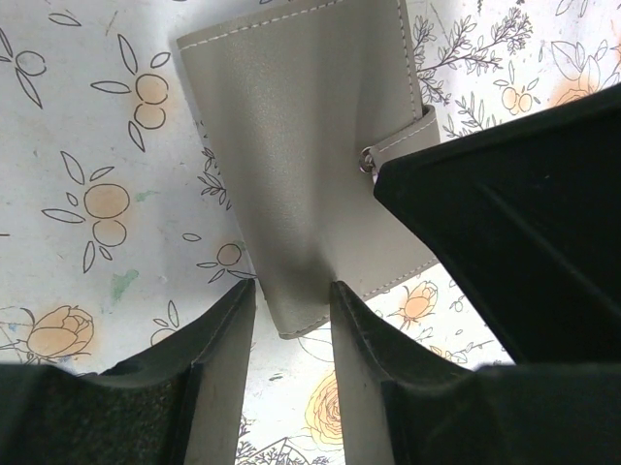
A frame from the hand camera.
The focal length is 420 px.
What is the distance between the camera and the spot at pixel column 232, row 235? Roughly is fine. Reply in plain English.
In camera coordinates, the spot at pixel column 232, row 235 has a depth of 6 inches.
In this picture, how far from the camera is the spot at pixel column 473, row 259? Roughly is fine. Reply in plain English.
Measured from the camera, the spot at pixel column 473, row 259 is 4 inches away.
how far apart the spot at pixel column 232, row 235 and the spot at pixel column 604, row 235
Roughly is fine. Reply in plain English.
The distance separating the spot at pixel column 232, row 235 and the spot at pixel column 604, row 235 is roughly 4 inches.
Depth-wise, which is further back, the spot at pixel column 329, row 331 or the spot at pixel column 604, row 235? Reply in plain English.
Comparing how far the spot at pixel column 329, row 331 and the spot at pixel column 604, row 235 are from the camera, the farther is the spot at pixel column 329, row 331.
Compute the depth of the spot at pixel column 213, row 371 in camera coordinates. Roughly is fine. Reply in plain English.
The camera is separated from the spot at pixel column 213, row 371 by 3 inches.
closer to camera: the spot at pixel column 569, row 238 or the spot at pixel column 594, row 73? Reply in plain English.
In the comparison between the spot at pixel column 569, row 238 and the spot at pixel column 594, row 73, the closer to the camera is the spot at pixel column 569, row 238.
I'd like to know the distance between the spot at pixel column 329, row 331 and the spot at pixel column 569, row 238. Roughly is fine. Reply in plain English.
The distance separating the spot at pixel column 329, row 331 and the spot at pixel column 569, row 238 is roughly 4 inches.
